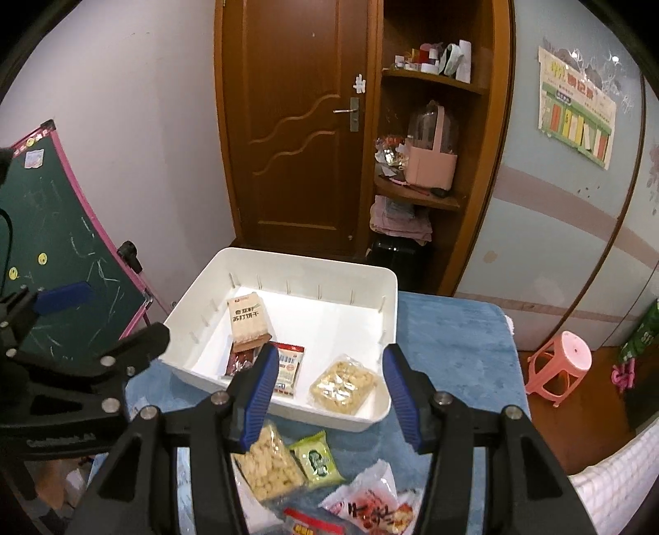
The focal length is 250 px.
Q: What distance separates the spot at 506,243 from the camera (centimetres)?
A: about 72.7 centimetres
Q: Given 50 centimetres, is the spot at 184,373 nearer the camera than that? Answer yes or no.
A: yes
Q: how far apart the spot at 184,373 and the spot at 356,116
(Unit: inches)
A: about 51.1 inches
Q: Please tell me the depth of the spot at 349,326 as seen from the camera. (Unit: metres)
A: about 0.418 metres
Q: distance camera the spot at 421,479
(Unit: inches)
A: about 9.0 inches
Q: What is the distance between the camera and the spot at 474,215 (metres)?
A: about 0.677 metres
